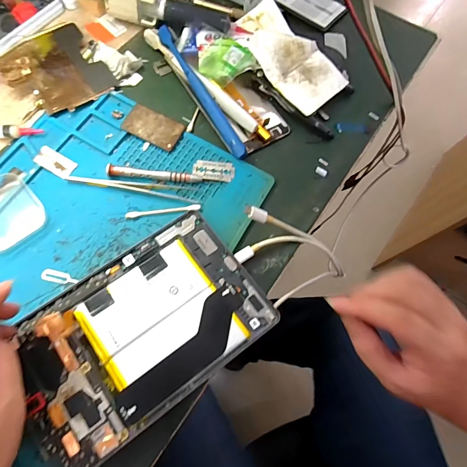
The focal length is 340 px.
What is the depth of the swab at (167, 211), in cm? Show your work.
Edge pixels: (124, 216), (200, 207)
True span across the view: about 7.3 cm
Span in pixels = sqrt((200 - 124)^2 + (216 - 207)^2) = 77 px
Distance from the camera = focal length * true span / span in pixels = 340 * 7.3 / 77 = 32.2 cm
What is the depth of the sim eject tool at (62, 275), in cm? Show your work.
Edge pixels: (41, 273), (78, 281)
True span across the view: about 3.4 cm
Span in pixels = sqrt((78 - 41)^2 + (281 - 273)^2) = 38 px
Distance from the camera = focal length * true span / span in pixels = 340 * 3.4 / 38 = 30.4 cm
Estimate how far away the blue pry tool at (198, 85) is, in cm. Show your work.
Edge pixels: (159, 26), (243, 158)
True span across the view: about 17.0 cm
Span in pixels = sqrt((243 - 159)^2 + (158 - 26)^2) = 156 px
Distance from the camera = focal length * true span / span in pixels = 340 * 17.0 / 156 = 37.1 cm
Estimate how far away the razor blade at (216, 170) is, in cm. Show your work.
Edge pixels: (192, 169), (235, 173)
True span across the view: about 4.4 cm
Span in pixels = sqrt((235 - 192)^2 + (173 - 169)^2) = 43 px
Distance from the camera = focal length * true span / span in pixels = 340 * 4.4 / 43 = 34.8 cm
